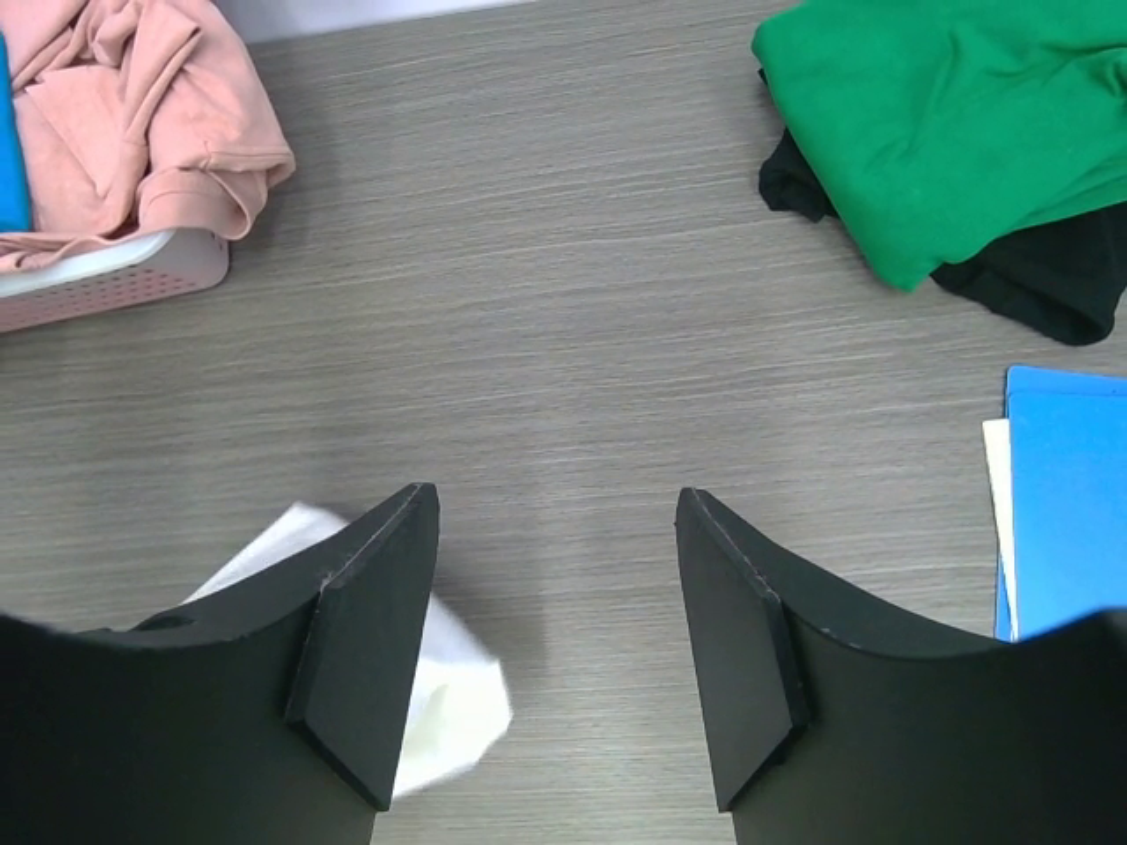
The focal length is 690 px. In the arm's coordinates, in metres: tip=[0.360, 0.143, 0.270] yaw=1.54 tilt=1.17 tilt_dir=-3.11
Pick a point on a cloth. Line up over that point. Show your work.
Cloth: at (147, 122)
Spot straight below the gripper: (632, 583)
Gap right in the image ≈ -0.246 m
Gap up in the image ≈ 0.236 m
Image right, in the arm's axes = (cos(yaw), sin(yaw)) = (cos(1.54), sin(1.54)) = (0.031, 1.000)
Image up, in the arm's axes = (-sin(yaw), cos(yaw)) = (-1.000, 0.031)
Move = gap right × image right + gap up × image up = -0.246 × (0.031, 1.000) + 0.236 × (-1.000, 0.031) = (-0.244, -0.239) m
Goal = tip + move = (0.360, 0.143) + (-0.244, -0.239) = (0.116, -0.096) m
Distance to move = √((-0.244)² + (-0.239)²) = 0.342 m
Already lined up (within 0.02 m)? 0.342 ≥ 0.02, so no
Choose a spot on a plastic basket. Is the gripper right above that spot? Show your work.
Plastic basket: at (173, 263)
Spot straight below the gripper: (632, 583)
Gap right in the image ≈ -0.263 m
Gap up in the image ≈ 0.182 m
Image right, in the arm's axes = (cos(yaw), sin(yaw)) = (cos(1.54), sin(1.54)) = (0.031, 1.000)
Image up, in the arm's axes = (-sin(yaw), cos(yaw)) = (-1.000, 0.031)
Move = gap right × image right + gap up × image up = -0.263 × (0.031, 1.000) + 0.182 × (-1.000, 0.031) = (-0.190, -0.257) m
Goal = tip + move = (0.360, 0.143) + (-0.190, -0.257) = (0.170, -0.114) m
Distance to move = √((-0.190)² + (-0.257)²) = 0.320 m
Lined up (within 0.02 m)? 0.320 ≥ 0.02, so no
